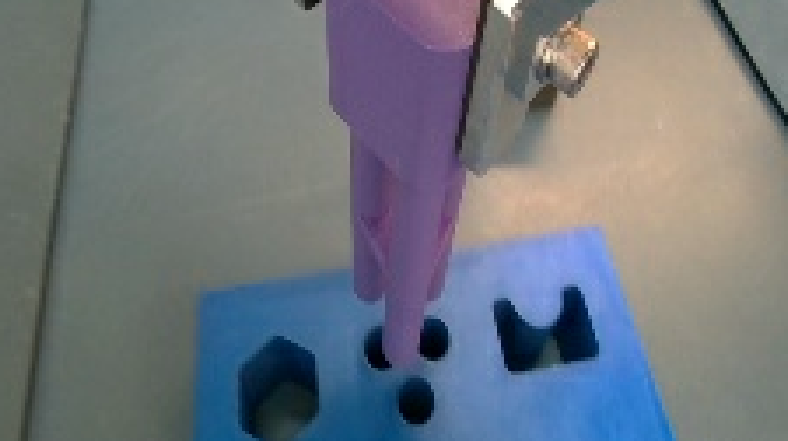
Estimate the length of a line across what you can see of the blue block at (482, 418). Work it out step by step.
True size ≈ 22.7 cm
Edge pixels: (197, 418), (663, 418)
Apparent size = 663 − 197 = 466 px
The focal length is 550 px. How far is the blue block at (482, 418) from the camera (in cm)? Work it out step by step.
Depth = focal length × true size / apparent size = 550 × 22.7 / 466 = 26.8 cm
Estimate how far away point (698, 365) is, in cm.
32.9
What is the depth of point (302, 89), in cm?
42.7
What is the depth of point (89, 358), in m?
0.329
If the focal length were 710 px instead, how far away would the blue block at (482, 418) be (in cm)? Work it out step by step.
Depth = focal length × true size / apparent size = 710 × 22.7 / 466 = 34.6 cm
